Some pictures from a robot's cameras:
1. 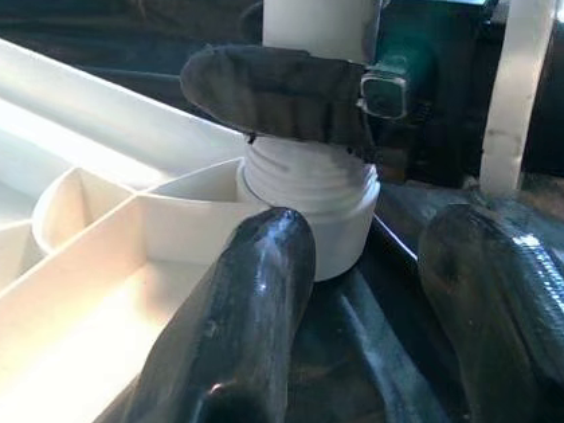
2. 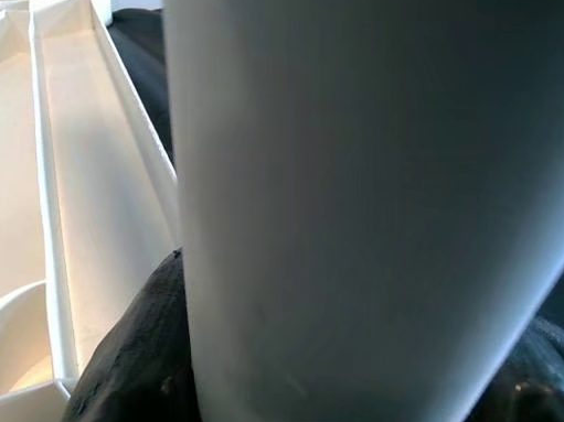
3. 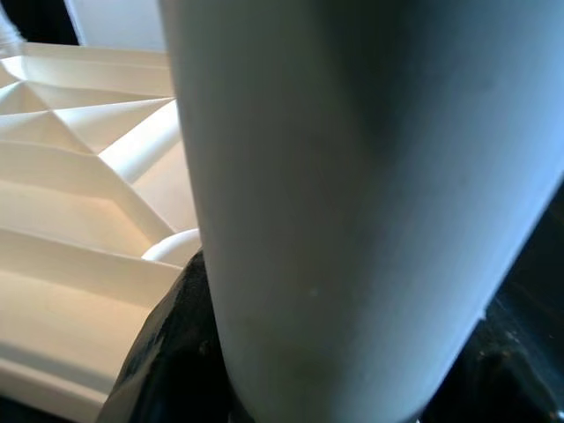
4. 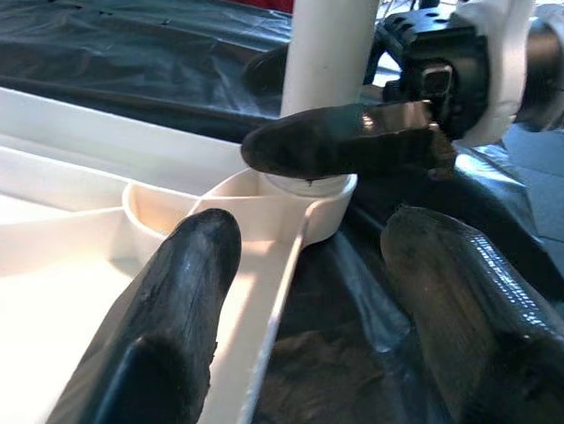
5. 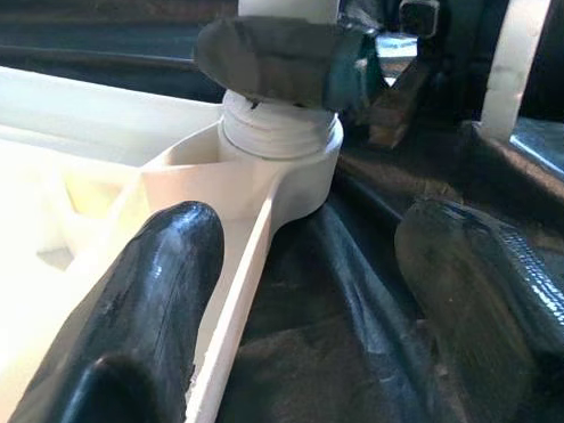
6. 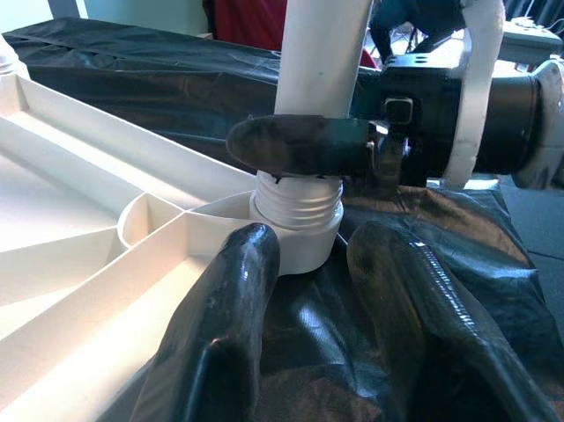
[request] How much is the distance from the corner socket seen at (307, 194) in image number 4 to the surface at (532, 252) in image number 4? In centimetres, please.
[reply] 15.3 cm
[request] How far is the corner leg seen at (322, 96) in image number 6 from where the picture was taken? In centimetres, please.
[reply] 16.2 cm
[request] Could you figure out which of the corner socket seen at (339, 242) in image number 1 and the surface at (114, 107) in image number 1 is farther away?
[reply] the surface at (114, 107) in image number 1
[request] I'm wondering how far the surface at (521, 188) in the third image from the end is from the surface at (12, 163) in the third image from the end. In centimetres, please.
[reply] 32.7 cm
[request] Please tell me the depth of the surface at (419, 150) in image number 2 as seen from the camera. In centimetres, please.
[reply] 4.3 cm
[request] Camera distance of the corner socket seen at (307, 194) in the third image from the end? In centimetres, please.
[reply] 18.2 cm
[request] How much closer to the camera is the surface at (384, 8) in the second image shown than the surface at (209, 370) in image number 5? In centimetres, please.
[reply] 6.9 cm
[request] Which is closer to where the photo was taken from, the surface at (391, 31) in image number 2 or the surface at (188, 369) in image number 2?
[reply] the surface at (391, 31) in image number 2
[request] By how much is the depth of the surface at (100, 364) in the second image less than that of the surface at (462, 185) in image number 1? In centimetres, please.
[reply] 8.9 cm
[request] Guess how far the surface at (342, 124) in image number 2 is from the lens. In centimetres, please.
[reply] 4.3 cm
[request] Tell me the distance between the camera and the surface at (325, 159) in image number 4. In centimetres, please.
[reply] 14.6 cm
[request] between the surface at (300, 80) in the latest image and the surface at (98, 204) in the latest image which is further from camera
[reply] the surface at (98, 204) in the latest image
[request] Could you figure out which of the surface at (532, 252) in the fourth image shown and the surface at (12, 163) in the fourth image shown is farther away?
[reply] the surface at (532, 252) in the fourth image shown
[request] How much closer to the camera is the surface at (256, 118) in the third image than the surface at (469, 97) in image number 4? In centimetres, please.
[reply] 9.9 cm
